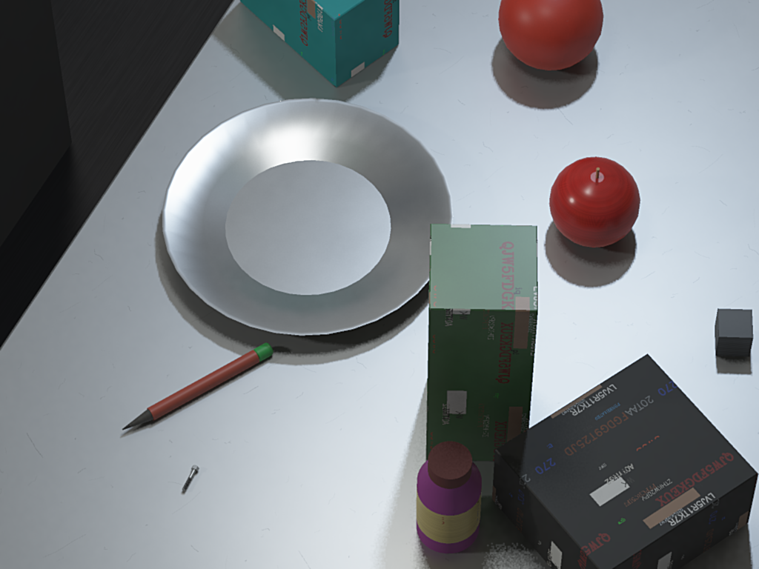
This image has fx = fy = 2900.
> camera to the point at (608, 176) distance pls
Give it in metres.
2.14
> Estimate the distance between the camera and the box at pixel (481, 334). Give it in metres.
1.94
> Straight-line distance, the point at (463, 244) to the bottle at pixel (448, 498)? Give it in metres.
0.18
> How much distance separates the camera from the pen at pixel (203, 384)? Give it in metres.
2.10
